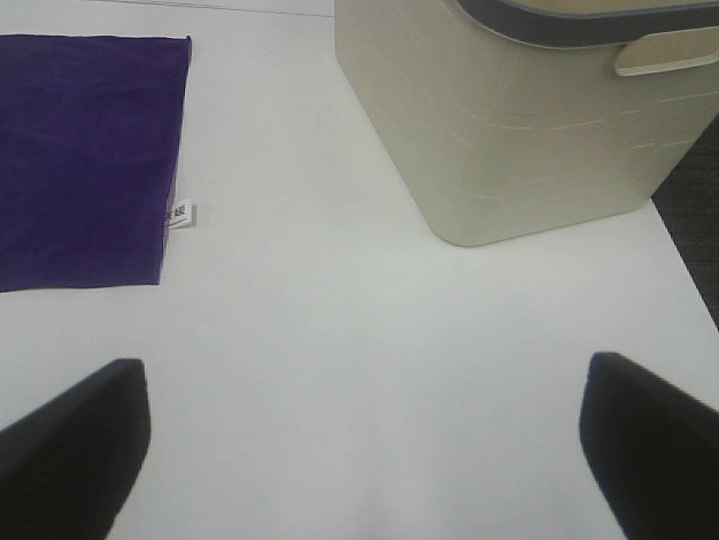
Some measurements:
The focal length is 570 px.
Tell me the distance from the viewpoint to the point at [144, 124]. Measure in cm. 51.8
Camera distance of the tag? Measure in cm. 45.6
Would you say the point at [21, 214] is behind the point at [38, 103], depth-wise, from the camera's view? Nope.
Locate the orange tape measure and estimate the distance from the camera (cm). No orange tape measure in view.
